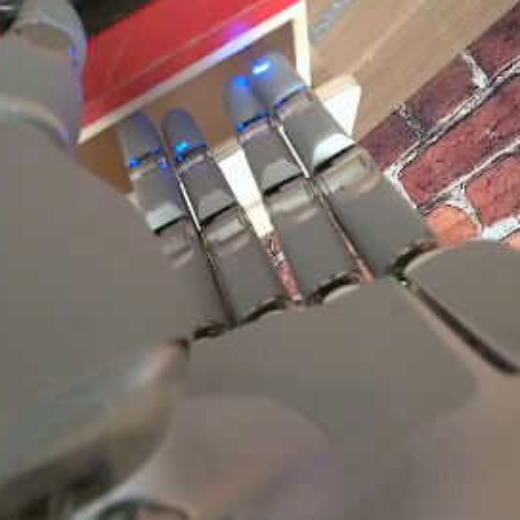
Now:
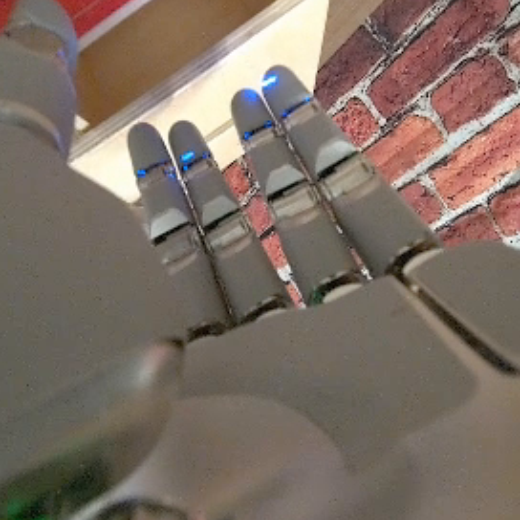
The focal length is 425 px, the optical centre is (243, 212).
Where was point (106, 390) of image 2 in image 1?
on the gripper
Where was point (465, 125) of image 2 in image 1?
[502, 221]
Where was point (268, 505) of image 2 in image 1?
moved
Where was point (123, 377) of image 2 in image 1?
on the gripper
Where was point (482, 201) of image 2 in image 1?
out of view
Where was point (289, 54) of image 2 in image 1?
hidden
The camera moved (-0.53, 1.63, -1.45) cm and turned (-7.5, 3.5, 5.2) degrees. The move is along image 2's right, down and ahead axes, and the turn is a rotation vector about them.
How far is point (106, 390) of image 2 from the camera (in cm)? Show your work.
Same point in image 1: it moves with the camera, so can't triangulate
Depth ≈ 4.4 cm
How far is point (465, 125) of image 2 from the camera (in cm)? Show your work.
Same point in image 1: (502, 221)
Lens distortion: small, but non-square pixels can throw off triangulation
Depth ≈ 51.7 cm
